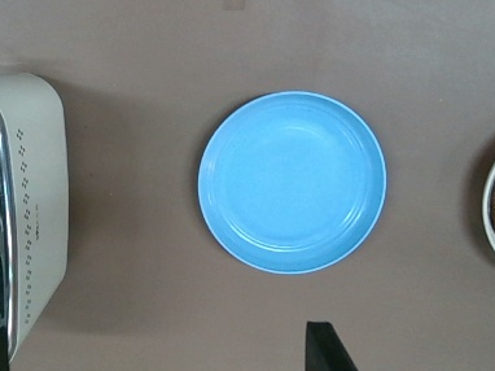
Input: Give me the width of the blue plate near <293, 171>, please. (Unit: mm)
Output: about 197 mm
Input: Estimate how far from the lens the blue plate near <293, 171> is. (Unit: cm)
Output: about 54.2 cm
